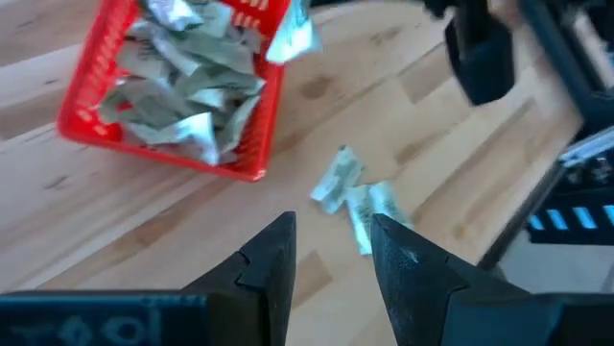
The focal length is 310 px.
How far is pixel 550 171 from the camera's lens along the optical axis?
43.9cm

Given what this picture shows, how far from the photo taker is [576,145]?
454 millimetres

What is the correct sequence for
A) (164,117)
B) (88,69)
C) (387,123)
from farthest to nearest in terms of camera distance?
(387,123) > (164,117) > (88,69)

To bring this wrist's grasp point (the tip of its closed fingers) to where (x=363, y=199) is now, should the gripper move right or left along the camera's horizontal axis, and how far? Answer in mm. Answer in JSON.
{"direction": "right", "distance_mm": 40}

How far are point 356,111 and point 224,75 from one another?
0.457 feet

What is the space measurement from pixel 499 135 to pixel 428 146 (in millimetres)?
131

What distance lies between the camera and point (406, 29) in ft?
1.190

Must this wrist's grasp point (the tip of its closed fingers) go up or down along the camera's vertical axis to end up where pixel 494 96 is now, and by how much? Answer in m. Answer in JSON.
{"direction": "up", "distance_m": 0.068}

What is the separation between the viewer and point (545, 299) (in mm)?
38

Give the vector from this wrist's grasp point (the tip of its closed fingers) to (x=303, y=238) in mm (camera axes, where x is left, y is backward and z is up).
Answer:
(15, -153, -34)

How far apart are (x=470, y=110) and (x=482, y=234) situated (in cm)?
15.3

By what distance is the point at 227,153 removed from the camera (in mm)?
223

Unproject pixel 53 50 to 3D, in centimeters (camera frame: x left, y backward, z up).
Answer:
(17.6, -21.1, 8.6)

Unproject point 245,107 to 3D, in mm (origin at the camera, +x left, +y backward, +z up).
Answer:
(48, -231, 51)

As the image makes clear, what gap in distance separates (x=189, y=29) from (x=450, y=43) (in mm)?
185

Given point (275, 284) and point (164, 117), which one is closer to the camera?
point (275, 284)

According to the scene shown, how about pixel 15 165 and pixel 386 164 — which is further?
pixel 386 164

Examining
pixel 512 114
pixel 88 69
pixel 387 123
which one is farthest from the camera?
pixel 512 114

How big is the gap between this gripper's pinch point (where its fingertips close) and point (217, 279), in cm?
5.5

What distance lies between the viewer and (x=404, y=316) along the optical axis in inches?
3.10

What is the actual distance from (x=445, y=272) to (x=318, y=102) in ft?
0.804

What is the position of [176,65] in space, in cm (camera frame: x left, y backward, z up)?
(9.0, -20.9, 7.4)

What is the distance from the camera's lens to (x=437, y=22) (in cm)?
39.0

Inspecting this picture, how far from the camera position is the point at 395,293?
8.4 centimetres

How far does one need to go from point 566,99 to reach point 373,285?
1.543 ft

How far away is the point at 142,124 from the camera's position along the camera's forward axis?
0.658 feet

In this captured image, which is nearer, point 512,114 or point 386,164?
point 386,164
